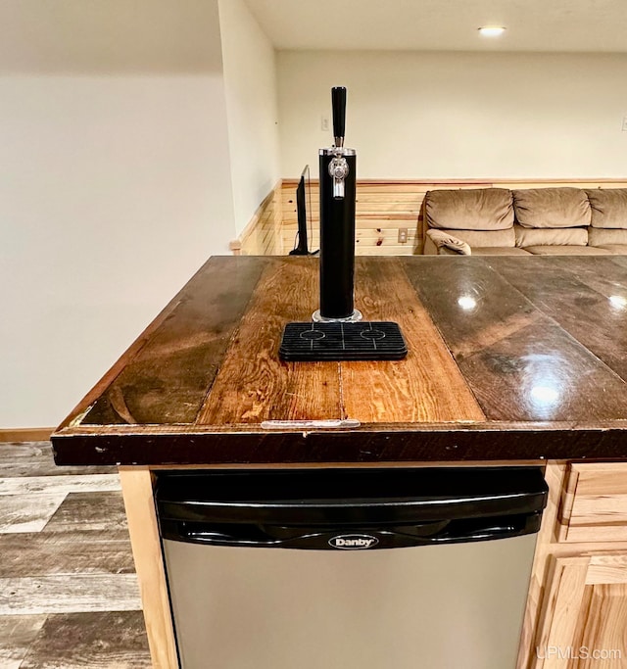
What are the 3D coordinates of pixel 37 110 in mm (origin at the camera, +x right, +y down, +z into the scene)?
(-1038, -845, 1936)

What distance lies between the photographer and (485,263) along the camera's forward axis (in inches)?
58.6

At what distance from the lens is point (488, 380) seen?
0.80 m

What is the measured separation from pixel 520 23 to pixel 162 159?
90.6 inches

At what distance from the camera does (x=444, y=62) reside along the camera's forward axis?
4.10 m

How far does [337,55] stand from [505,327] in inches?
149

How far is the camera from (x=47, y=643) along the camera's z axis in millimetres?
1490

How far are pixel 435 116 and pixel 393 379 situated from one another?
4024mm

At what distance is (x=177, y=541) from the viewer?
2.54 feet

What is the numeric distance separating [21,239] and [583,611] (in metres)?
2.25

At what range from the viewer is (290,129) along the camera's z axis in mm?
4285

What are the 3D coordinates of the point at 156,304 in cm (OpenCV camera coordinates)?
(-68, -13, 222)

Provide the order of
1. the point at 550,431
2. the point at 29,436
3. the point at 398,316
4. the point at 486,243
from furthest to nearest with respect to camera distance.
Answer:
the point at 486,243, the point at 29,436, the point at 398,316, the point at 550,431

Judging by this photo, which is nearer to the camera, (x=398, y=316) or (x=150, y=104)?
(x=398, y=316)

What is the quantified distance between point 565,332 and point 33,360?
2225 mm

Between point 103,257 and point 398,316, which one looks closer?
point 398,316

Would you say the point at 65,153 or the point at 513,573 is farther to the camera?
the point at 65,153

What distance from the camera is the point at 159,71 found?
1871 millimetres

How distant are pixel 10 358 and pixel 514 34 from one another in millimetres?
3481

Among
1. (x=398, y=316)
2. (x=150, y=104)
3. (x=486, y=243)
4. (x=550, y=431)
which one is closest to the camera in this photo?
(x=550, y=431)

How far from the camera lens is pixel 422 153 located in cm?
437

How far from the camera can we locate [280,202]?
171 inches

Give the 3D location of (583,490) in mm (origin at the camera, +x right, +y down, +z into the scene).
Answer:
(398, 230, 758)
